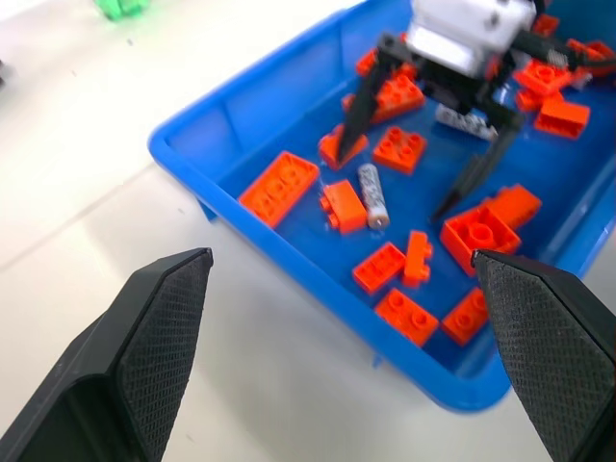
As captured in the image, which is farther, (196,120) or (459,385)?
(196,120)

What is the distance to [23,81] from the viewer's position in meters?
0.390

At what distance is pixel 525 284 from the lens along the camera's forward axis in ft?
0.257

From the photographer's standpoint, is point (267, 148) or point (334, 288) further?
point (267, 148)

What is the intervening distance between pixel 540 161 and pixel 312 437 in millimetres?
230

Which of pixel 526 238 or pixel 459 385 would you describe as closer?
pixel 459 385

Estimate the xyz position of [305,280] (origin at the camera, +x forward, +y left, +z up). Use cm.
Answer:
(16.8, 0.1, -2.1)

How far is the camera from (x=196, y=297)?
3.58 inches

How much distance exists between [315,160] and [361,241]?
77 millimetres

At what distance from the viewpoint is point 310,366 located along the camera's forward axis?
0.204 m

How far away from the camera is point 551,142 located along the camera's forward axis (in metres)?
0.266

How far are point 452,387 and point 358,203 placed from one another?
12.8cm

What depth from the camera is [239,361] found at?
8.22 inches

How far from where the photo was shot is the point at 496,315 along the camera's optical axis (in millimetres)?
90

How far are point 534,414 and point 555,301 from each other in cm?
2.5

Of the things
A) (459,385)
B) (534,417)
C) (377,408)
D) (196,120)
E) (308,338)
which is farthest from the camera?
(196,120)

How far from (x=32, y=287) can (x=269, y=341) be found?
6.74 inches

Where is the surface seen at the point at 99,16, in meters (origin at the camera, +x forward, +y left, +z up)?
(0.452, 0.251, 0.264)

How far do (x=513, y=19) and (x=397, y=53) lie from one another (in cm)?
7.3

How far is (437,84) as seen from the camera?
22.3 cm

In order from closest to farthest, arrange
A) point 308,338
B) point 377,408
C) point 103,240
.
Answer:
point 377,408 → point 308,338 → point 103,240

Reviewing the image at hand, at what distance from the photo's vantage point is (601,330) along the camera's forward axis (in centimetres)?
6.0

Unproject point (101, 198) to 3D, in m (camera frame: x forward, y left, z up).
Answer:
(0.288, 0.157, 0.027)
